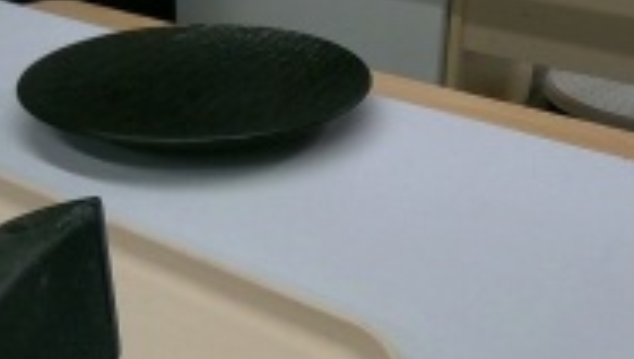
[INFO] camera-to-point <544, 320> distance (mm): 282
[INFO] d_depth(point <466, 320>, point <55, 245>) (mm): 200
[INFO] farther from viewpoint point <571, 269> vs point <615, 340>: point <571, 269>
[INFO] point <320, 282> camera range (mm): 304
